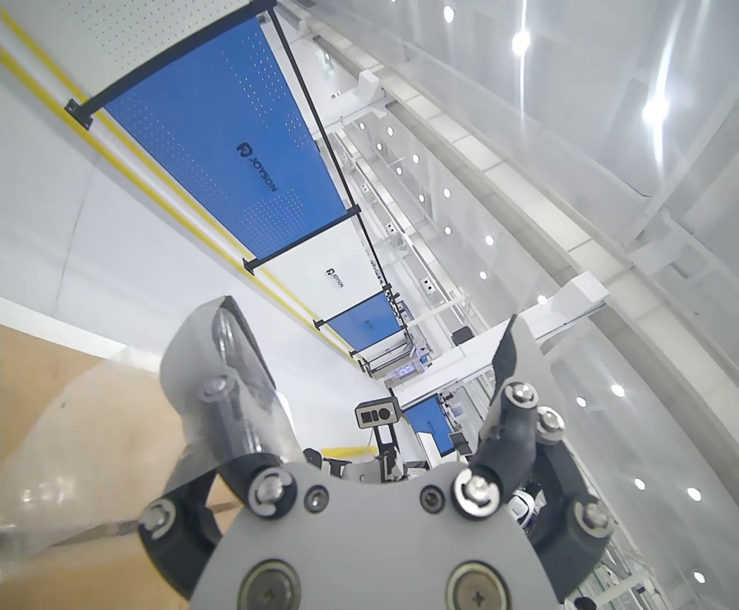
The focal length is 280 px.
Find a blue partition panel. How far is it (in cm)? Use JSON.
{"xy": [190, 127], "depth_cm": 159.3}
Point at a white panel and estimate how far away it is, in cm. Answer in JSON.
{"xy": [323, 260], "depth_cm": 287.5}
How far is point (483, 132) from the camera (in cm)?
576.6
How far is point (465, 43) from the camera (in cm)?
513.4
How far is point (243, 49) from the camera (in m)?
1.401
